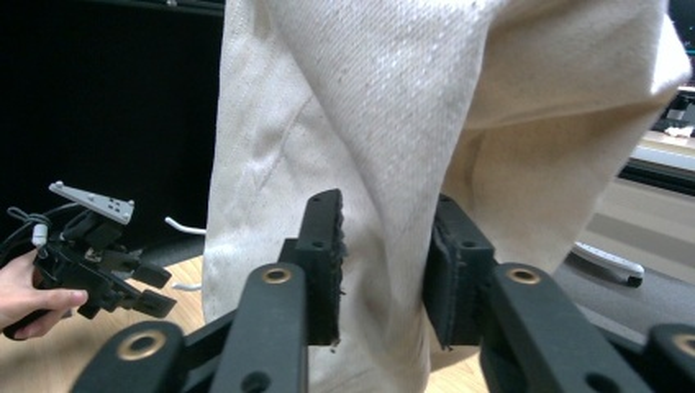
(1) For this image, determine the depth of pixel (189, 123). Measure in inches. Format: JSON
Solution: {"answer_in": 47.6}
(2) Is pixel (87, 356) at a shallower depth than pixel (186, 105)? Format: JSON
Solution: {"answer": true}
(3) i need the depth for pixel (76, 256)
Measure in inches. Format: JSON
Solution: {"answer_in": 13.8}
